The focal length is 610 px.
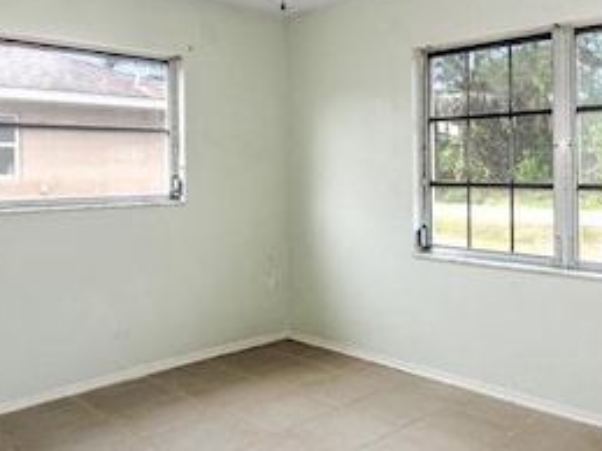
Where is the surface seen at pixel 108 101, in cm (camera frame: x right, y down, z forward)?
(-118, -79, 398)

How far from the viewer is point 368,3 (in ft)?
13.2

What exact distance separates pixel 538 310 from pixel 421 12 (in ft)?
6.32

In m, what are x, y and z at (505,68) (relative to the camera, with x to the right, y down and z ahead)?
(1.21, -0.92, 3.41)

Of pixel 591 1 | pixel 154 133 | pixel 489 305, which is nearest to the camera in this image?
pixel 591 1

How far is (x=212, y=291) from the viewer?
445cm

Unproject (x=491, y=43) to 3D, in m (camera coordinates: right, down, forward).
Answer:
(1.13, -1.08, 3.44)

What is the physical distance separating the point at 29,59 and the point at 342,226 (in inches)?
86.3

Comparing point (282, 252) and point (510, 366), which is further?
point (282, 252)

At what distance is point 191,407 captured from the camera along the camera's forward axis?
3.55 m

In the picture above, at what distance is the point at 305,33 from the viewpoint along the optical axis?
4.50m

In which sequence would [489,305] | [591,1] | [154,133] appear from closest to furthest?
1. [591,1]
2. [489,305]
3. [154,133]

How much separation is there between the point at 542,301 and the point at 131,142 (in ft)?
8.91

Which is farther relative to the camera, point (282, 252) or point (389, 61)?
point (282, 252)

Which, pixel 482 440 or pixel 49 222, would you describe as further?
pixel 49 222

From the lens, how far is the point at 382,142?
4023 mm

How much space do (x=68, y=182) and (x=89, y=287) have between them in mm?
637

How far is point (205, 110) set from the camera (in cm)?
429

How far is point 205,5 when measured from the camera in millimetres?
4228

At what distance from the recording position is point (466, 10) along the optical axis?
346 centimetres

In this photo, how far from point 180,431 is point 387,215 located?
178 cm

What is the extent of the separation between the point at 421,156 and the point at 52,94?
7.37 ft

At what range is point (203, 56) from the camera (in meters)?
4.25
